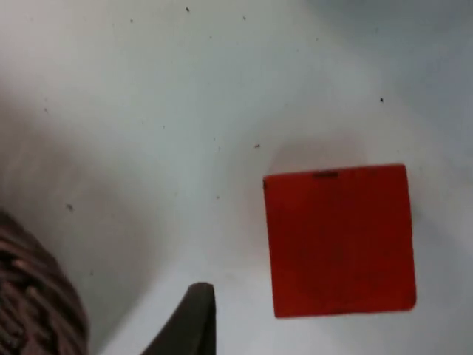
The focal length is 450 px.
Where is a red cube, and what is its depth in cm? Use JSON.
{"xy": [339, 239], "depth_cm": 15.8}
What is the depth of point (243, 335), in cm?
20.7
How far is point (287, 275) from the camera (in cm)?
15.9
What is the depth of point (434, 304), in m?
0.203
